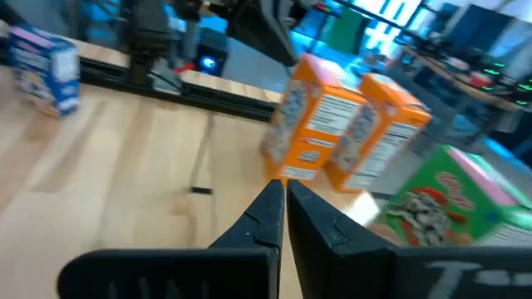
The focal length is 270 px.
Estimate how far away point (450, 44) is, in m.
3.495
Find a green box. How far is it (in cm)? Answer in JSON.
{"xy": [457, 207], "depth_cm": 18.3}
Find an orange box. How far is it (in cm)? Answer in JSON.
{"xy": [392, 117], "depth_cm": 25.7}
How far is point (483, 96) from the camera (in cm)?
262.0
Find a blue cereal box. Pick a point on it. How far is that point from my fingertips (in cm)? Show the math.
Where the fingertips would meet: pixel (291, 194), depth ≈ 10.9 cm
Blue cereal box: pixel (43, 57), depth ≈ 38.5 cm
Ahead = object depth − fingertip depth = 38.5 − 10.9 = 27.6 cm
Right of the fingertips ≈ -32.8 cm
Down from the fingertips ≈ -14.9 cm
Distance = √(ahead² + right² + down²) = √(27.6² + (-32.8)² + (-14.9)²) = 45.4 cm
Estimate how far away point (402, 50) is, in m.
3.655
